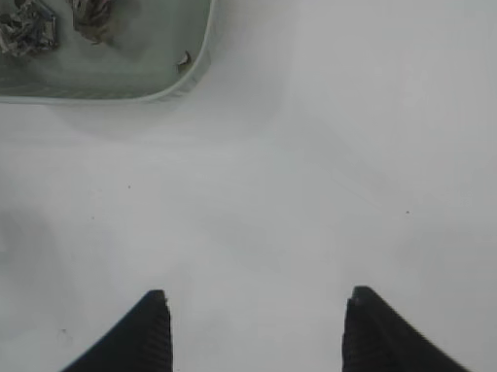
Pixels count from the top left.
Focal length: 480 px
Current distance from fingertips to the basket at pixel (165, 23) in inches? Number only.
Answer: 9.2
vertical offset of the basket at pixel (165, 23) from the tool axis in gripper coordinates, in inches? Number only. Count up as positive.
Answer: 2.0
